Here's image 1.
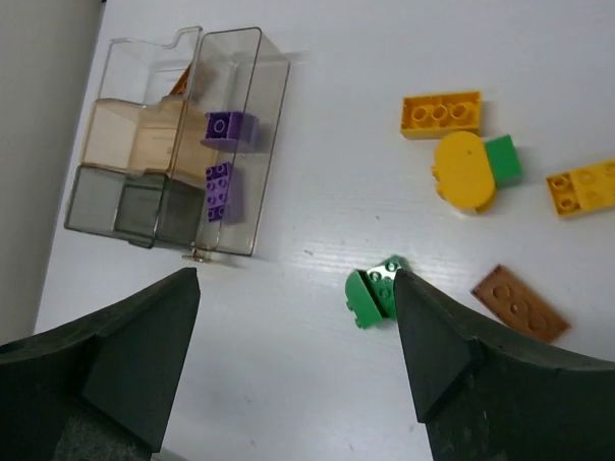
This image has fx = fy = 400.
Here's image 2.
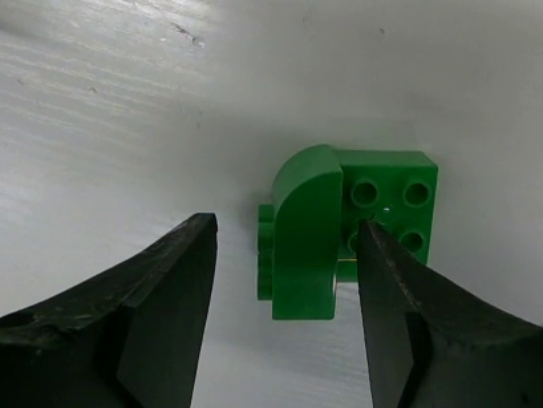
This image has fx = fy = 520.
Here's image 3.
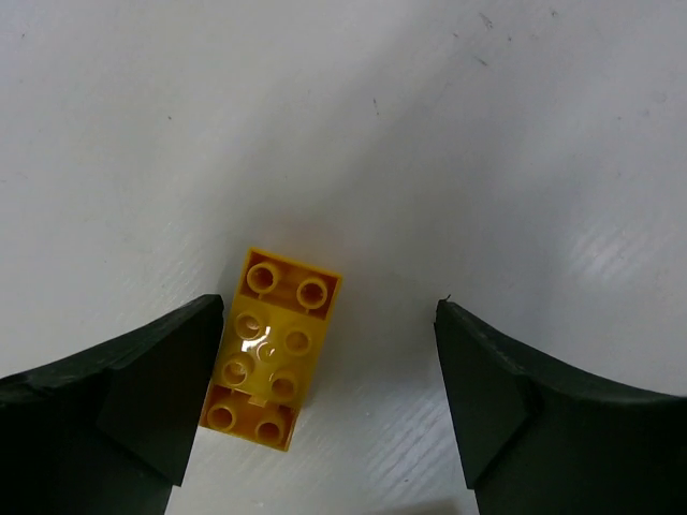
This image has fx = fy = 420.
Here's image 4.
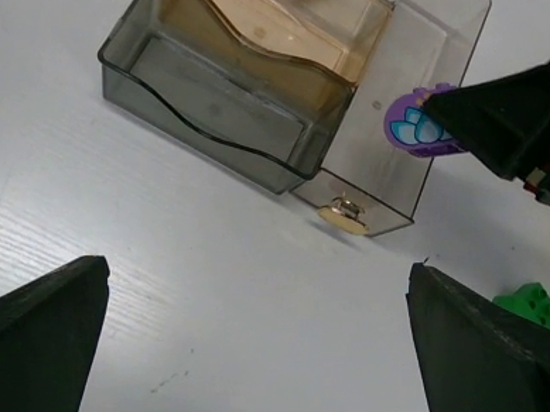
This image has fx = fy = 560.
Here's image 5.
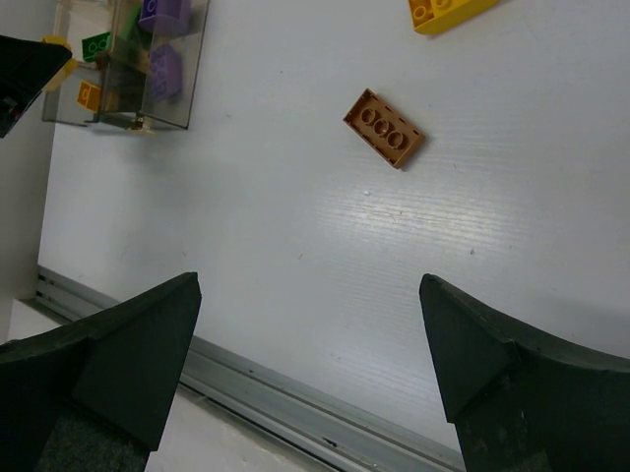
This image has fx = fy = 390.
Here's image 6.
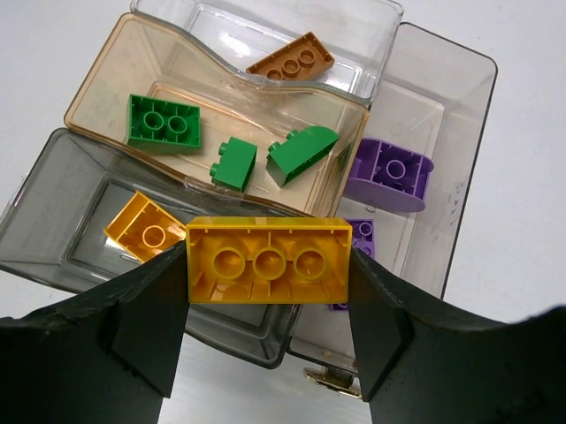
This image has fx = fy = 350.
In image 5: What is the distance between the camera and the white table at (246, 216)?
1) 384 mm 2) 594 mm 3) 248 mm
1
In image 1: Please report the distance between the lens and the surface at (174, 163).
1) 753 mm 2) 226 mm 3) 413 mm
3
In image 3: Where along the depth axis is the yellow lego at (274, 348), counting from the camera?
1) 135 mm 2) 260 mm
1
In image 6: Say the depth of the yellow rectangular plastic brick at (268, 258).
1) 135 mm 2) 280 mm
1
